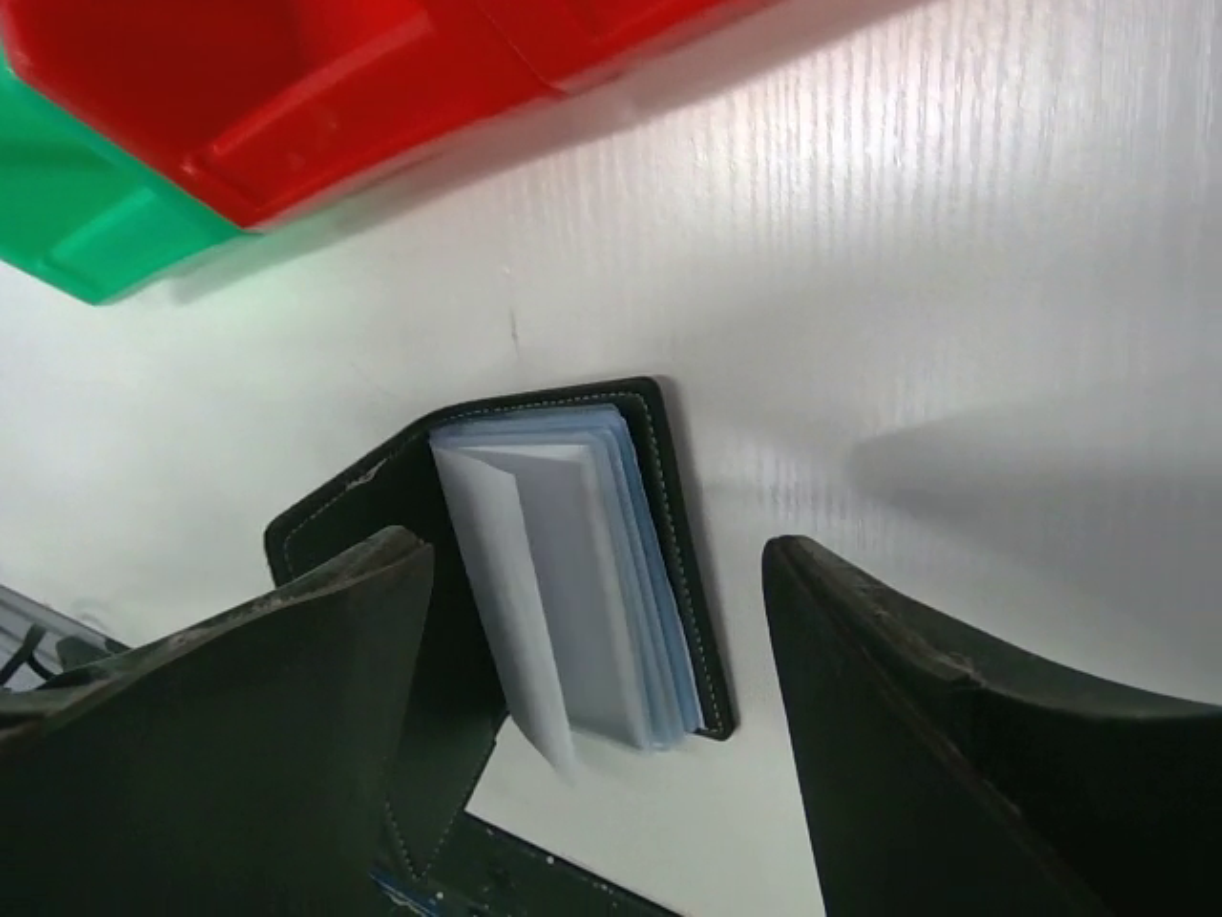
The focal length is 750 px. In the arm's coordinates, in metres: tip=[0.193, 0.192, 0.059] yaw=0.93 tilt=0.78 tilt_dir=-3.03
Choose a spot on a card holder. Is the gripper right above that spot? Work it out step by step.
Card holder: pixel (392, 488)
Spot straight below the gripper: (716, 476)
Gap right in the image ≈ -0.075 m
Gap up in the image ≈ -0.007 m
Image right, in the arm's axes = (cos(yaw), sin(yaw)) = (cos(0.93), sin(0.93)) = (0.598, 0.802)
Image up, in the arm's axes = (-sin(yaw), cos(yaw)) = (-0.802, 0.598)
Move = gap right × image right + gap up × image up = -0.075 × (0.598, 0.802) + (-0.007) × (-0.802, 0.598) = (-0.039, -0.064) m
New position = tip + move = (0.193, 0.192) + (-0.039, -0.064) = (0.154, 0.128) m
Length of the move = √((-0.039)² + (-0.064)²) = 0.075 m
Lined up (within 0.02 m)? 0.075 ≥ 0.02, so no
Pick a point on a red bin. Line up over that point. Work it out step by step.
Red bin: pixel (222, 62)
Spot straight below the gripper: (716, 476)
Gap right in the image ≈ -0.145 m
Gap up in the image ≈ 0.104 m
Image right, in the arm's axes = (cos(yaw), sin(yaw)) = (cos(0.93), sin(0.93)) = (0.598, 0.802)
Image up, in the arm's axes = (-sin(yaw), cos(yaw)) = (-0.802, 0.598)
Move = gap right × image right + gap up × image up = -0.145 × (0.598, 0.802) + 0.104 × (-0.802, 0.598) = (-0.170, -0.054) m
New position = tip + move = (0.193, 0.192) + (-0.170, -0.054) = (0.023, 0.138) m
Length of the move = √((-0.170)² + (-0.054)²) = 0.178 m
Lined up already (within 0.02 m)? 0.178 ≥ 0.02, so no
